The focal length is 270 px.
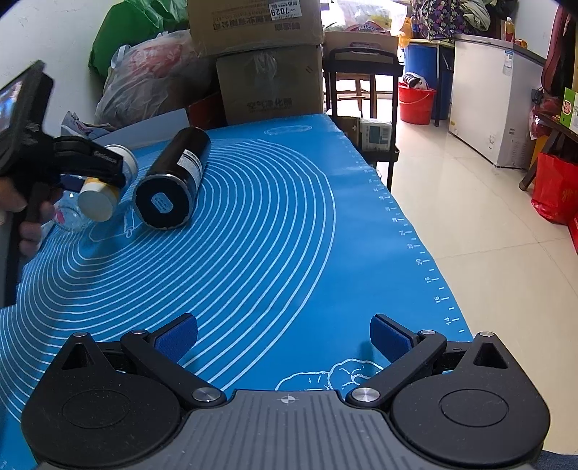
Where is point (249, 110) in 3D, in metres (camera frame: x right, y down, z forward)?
(-0.098, -0.342, 0.579)

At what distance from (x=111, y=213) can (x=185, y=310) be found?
0.160 meters

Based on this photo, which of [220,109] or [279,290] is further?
[220,109]

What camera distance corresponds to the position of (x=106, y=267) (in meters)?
0.239

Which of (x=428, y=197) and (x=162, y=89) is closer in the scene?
(x=162, y=89)

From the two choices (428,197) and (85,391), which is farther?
(428,197)

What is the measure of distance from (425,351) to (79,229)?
1.399 ft

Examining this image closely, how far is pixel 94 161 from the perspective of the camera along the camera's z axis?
181mm

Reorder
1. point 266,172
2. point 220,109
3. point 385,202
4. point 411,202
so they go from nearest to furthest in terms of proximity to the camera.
point 385,202 → point 266,172 → point 220,109 → point 411,202

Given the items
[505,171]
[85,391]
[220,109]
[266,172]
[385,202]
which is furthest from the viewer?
[505,171]

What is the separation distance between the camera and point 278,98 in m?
0.554

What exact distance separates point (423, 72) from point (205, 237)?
93.89 inches

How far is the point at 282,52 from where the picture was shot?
1.565 ft

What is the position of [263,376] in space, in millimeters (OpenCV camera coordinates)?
(-16, 74, 149)

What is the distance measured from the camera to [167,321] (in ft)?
0.605

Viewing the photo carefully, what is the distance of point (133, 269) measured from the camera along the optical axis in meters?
0.231

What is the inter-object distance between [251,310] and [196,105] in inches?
21.46

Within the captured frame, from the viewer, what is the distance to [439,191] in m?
1.136

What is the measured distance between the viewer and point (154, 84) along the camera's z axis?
0.503 m

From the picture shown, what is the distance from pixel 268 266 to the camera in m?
0.216

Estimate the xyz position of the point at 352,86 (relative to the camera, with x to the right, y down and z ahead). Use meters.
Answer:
(0.492, -1.316, 1.803)

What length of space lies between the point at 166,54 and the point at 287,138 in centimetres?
43.1

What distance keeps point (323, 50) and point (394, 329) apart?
67.1 centimetres
